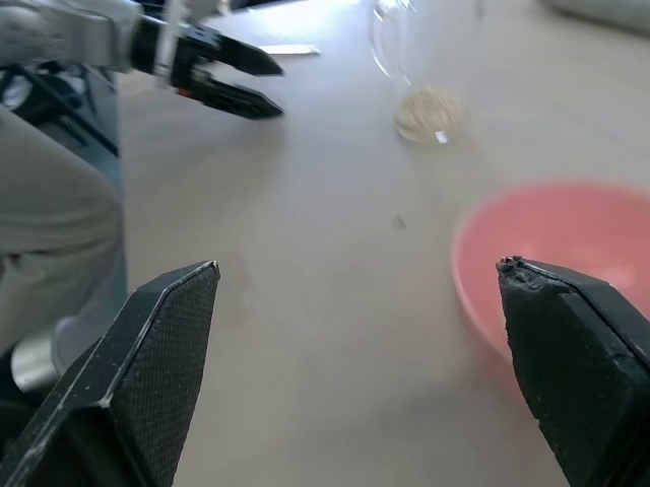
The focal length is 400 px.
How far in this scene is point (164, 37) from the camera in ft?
1.111

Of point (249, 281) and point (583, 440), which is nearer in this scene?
point (583, 440)

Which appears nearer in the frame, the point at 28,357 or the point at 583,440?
the point at 583,440

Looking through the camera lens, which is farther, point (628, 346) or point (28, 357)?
point (28, 357)

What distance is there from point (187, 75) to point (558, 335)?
1.176ft

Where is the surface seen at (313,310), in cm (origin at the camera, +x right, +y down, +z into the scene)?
(-0.3, 3.8, 22.4)

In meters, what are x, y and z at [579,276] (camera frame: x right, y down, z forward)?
(0.051, 0.007, 0.078)

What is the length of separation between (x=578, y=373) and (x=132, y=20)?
395 mm

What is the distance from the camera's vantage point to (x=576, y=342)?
0.068 metres

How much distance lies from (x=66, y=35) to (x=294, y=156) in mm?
212

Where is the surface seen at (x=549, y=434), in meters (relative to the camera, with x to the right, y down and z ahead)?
(0.044, 0.037, 0.076)

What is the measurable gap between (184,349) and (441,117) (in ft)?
1.084

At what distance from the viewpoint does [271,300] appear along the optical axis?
0.233m

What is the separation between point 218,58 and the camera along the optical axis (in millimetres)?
379

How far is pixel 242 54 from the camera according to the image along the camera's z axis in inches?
15.45

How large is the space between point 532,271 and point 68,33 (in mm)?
394

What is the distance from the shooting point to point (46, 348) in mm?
351

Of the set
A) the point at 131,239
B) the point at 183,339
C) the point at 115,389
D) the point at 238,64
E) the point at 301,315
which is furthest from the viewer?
the point at 238,64

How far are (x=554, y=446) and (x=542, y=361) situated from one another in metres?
0.016

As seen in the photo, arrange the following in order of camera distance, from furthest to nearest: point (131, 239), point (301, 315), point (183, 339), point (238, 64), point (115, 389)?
point (238, 64) > point (131, 239) > point (301, 315) > point (183, 339) > point (115, 389)

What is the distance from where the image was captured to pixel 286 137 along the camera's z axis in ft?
1.219

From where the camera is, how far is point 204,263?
0.097 metres

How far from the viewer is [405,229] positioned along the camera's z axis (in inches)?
10.40
